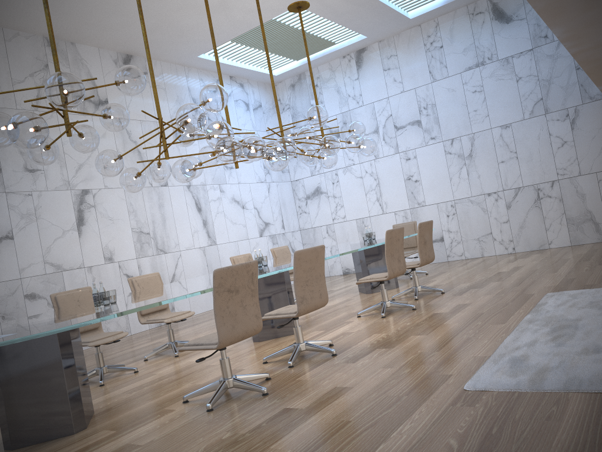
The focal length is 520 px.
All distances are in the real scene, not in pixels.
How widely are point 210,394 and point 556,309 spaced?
316 cm

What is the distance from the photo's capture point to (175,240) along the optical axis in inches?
387

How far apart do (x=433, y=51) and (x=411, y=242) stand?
13.6 feet

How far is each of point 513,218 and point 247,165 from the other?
5.78 m

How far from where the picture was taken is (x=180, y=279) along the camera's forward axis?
9.79 m

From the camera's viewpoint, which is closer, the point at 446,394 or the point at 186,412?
the point at 446,394

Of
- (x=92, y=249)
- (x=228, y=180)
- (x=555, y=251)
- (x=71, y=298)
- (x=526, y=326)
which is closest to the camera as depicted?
(x=526, y=326)

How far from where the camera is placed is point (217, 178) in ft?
36.2

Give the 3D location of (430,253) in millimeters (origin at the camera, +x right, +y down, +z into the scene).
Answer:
(1759, 381, 7108)

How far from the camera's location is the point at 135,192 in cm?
572

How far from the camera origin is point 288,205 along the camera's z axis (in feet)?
42.4

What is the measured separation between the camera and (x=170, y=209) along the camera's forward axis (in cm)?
985

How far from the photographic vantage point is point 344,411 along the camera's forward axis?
3.22 metres

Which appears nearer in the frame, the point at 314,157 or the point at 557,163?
the point at 314,157

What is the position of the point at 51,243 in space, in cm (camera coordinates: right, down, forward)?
(-377, 26, 787)

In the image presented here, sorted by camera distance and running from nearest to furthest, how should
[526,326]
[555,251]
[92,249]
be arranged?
[526,326] → [92,249] → [555,251]

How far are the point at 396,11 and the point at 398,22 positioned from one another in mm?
575

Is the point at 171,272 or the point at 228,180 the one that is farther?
the point at 228,180

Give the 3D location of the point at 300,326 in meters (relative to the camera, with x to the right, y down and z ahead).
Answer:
(0.00, 0.94, 4.89)

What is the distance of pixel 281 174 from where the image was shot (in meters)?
12.9

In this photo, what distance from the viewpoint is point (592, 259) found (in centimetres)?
751

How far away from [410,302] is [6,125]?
16.2 ft

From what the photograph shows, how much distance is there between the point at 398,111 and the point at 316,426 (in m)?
9.32
